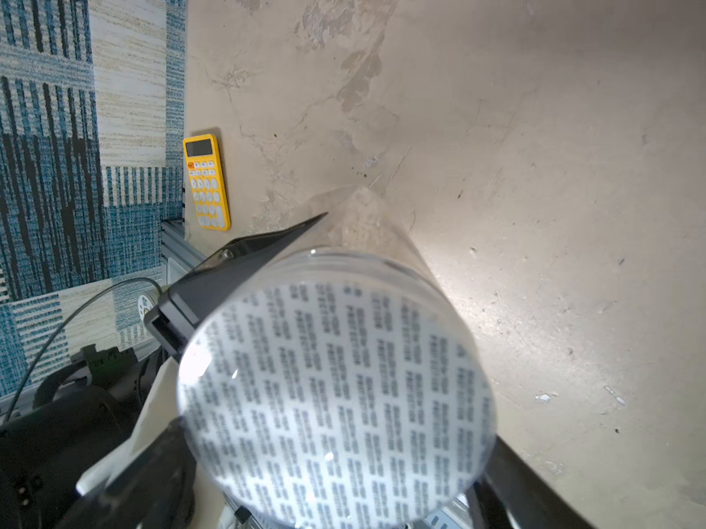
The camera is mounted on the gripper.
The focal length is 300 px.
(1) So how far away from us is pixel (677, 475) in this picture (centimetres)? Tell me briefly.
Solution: Pixel (677, 475) sits 25.2 centimetres from the camera.
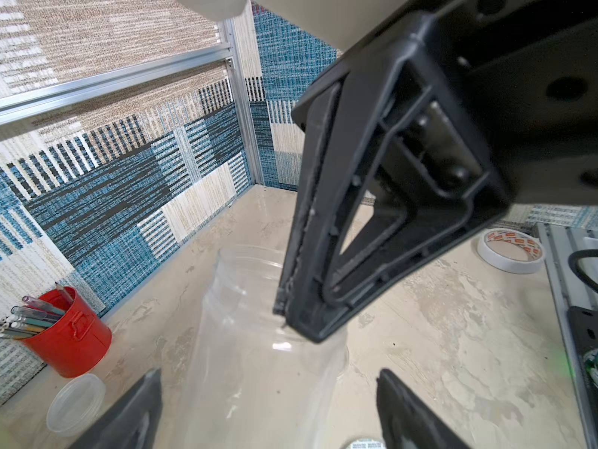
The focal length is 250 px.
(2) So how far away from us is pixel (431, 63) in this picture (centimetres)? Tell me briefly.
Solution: Pixel (431, 63) sits 7.2 centimetres from the camera.
